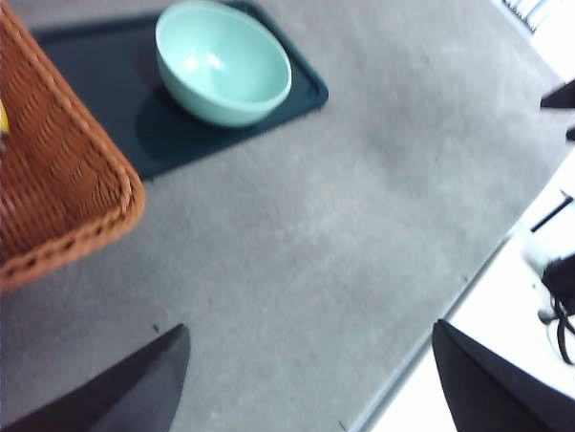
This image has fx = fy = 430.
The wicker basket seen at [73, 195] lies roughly 251 millimetres from the fingertips.
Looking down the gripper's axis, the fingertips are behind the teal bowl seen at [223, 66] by 360 millimetres.
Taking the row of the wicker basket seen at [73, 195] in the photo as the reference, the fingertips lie below it.
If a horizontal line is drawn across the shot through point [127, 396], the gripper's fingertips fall above it.
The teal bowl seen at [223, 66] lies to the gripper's left.
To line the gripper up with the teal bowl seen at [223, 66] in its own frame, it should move 90 millimetres to the left and 72 millimetres up.
